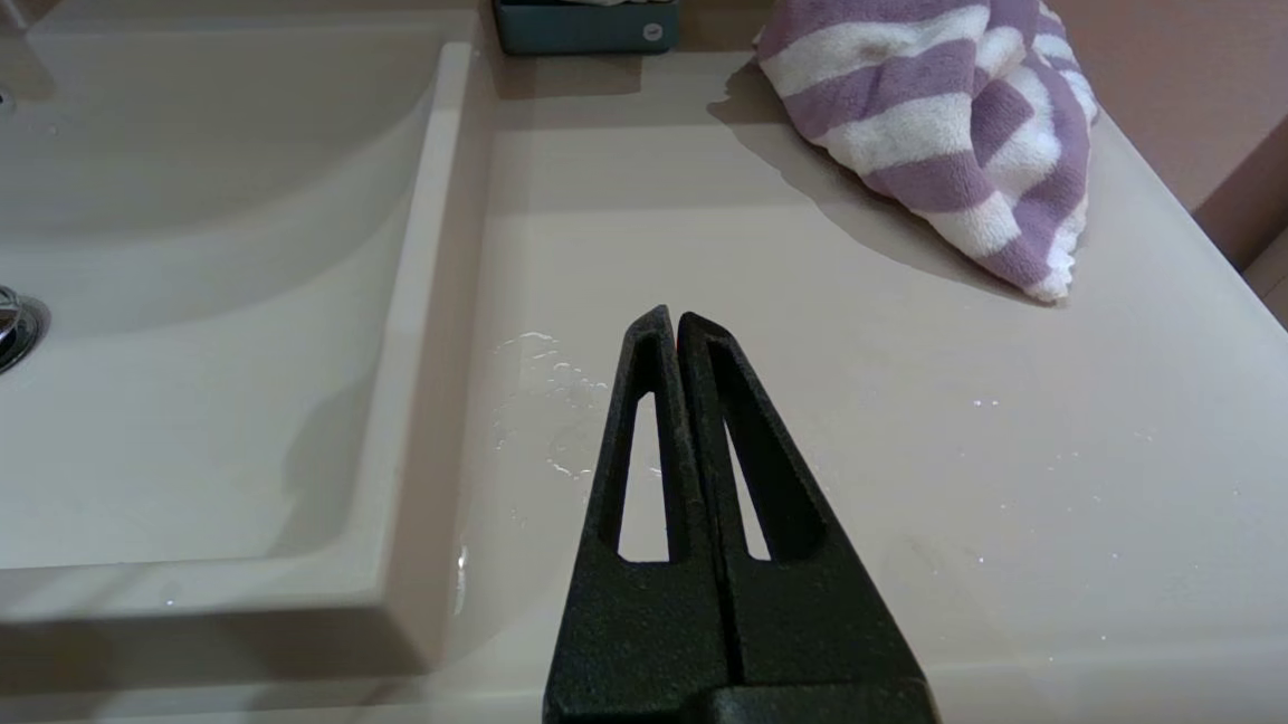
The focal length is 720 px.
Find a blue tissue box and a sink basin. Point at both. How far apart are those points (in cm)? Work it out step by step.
Blue tissue box: pixel (543, 25), depth ≈ 42.9 cm
Sink basin: pixel (86, 209), depth ≈ 42.2 cm
Offset in the image plane ≈ 29.2 cm
Depth offset = 42.9 - 42.2 = 0.7 cm
Total distance = √(offset in the image plane² + depth offset²) = √(29.2² + 0.7²) = 29.2 cm
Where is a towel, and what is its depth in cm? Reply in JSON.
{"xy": [916, 58], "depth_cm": 32.7}
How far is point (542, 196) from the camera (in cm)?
38.6
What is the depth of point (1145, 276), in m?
0.34
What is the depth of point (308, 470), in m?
0.31
